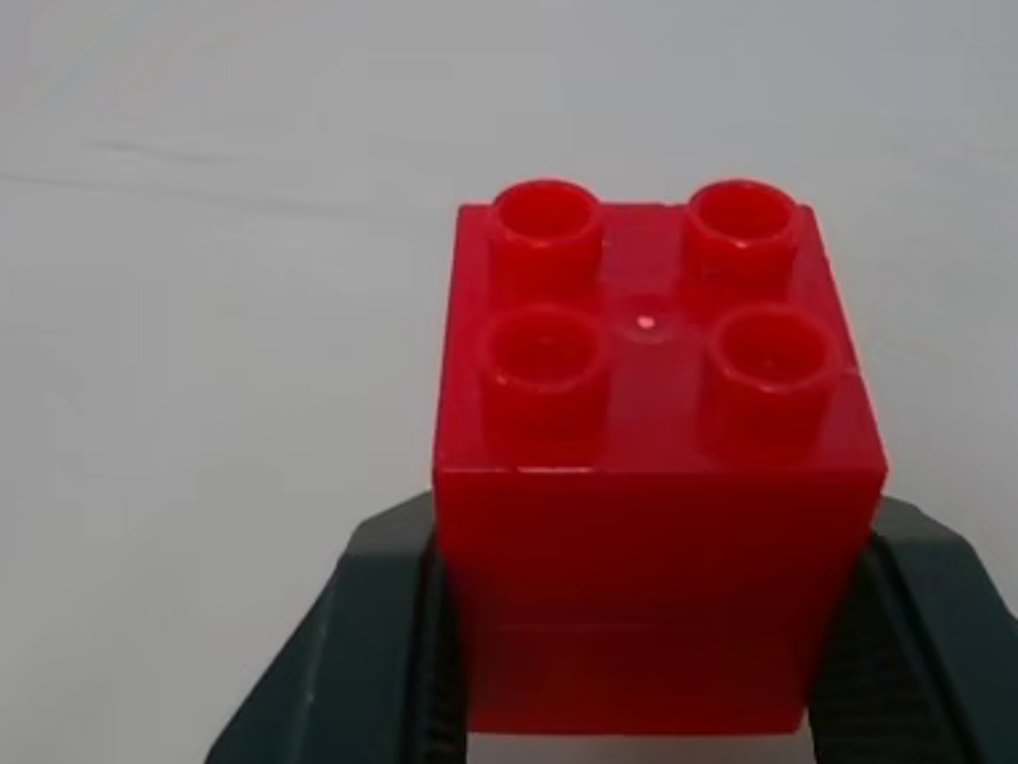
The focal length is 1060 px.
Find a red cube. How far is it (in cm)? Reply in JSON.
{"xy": [658, 460], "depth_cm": 7.1}
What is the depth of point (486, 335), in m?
0.072
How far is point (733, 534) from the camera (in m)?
0.074
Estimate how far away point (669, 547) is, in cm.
7.5
